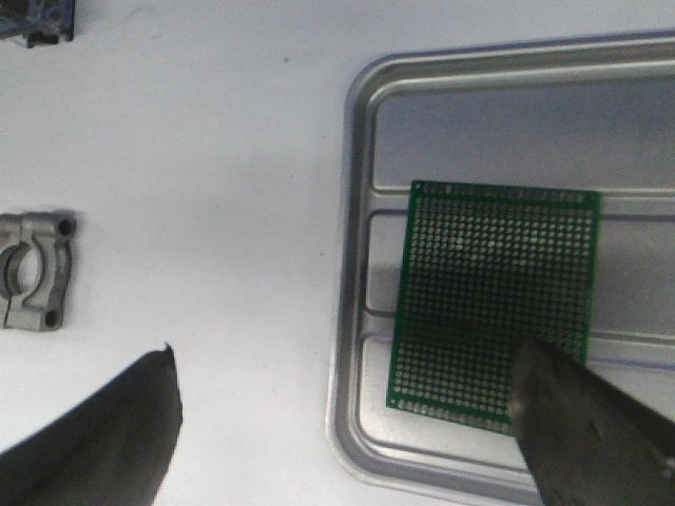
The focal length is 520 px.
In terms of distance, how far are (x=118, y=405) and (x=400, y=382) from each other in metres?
0.109

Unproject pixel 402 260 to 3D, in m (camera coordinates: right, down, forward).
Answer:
(0.024, 0.007, 0.182)

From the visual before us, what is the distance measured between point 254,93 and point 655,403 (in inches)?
6.98

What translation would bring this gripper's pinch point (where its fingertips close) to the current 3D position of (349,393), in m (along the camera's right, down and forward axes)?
(0.002, 0.022, 0.067)

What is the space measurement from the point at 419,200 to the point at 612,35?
0.078 m

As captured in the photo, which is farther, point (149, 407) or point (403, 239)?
point (403, 239)

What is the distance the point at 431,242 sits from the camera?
18.0cm

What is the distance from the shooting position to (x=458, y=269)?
0.577 ft

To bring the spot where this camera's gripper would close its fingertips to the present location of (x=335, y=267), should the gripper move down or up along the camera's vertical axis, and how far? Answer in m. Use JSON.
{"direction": "up", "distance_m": 0.022}

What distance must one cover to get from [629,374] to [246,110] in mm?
166

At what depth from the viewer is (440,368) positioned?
0.573 ft

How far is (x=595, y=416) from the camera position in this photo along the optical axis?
3.26 inches

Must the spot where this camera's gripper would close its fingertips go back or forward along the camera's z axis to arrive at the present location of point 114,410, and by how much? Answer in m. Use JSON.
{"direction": "back", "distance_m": 0.029}

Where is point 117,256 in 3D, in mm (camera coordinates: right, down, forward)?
(-95, 7, 228)

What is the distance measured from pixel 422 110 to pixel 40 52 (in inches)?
7.65

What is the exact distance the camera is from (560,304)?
16.4 centimetres

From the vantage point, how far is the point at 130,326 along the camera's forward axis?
0.222 m

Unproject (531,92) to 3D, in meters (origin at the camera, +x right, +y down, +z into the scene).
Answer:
(0.065, -0.049, 0.174)

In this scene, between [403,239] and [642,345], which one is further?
[403,239]

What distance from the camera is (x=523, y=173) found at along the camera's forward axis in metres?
0.173

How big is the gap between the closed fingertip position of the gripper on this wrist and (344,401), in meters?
0.072

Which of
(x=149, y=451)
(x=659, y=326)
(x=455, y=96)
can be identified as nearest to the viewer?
(x=149, y=451)

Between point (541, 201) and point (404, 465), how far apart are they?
99 mm

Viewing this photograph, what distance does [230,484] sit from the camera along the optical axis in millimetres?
199

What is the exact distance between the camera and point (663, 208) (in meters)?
0.158

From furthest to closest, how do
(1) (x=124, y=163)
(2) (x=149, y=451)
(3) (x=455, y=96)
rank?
(1) (x=124, y=163), (3) (x=455, y=96), (2) (x=149, y=451)

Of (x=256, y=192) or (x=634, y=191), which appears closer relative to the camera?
(x=634, y=191)
